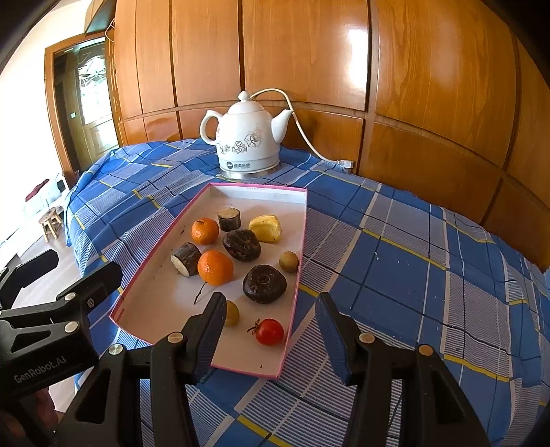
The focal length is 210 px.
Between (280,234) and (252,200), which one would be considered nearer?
(280,234)

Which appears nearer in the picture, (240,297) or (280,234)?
(240,297)

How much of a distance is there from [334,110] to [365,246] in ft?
1.220

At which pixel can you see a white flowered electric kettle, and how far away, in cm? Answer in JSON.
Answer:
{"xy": [248, 137], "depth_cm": 40.8}

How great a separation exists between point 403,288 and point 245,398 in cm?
23.5

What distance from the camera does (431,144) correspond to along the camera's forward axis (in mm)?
352

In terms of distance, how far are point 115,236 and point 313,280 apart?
0.353m

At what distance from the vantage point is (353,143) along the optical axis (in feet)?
1.554

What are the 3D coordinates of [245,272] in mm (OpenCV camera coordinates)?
(-31, 40, 260)

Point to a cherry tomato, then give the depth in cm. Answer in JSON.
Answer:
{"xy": [270, 330], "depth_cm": 17.9}

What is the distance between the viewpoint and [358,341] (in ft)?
0.239

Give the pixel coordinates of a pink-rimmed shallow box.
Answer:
[299, 240]

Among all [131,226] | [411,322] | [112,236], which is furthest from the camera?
[131,226]

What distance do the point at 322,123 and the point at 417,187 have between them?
0.299 meters

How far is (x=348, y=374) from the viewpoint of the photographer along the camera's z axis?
0.201 ft

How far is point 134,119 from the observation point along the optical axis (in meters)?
0.954

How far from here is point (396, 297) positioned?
0.231m

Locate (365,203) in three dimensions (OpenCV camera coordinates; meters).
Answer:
(0.190, -0.074, 0.391)

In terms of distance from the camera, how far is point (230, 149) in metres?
0.426

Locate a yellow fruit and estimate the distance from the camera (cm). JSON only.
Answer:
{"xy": [265, 228], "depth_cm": 29.3}

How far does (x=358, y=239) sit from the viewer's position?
312 mm
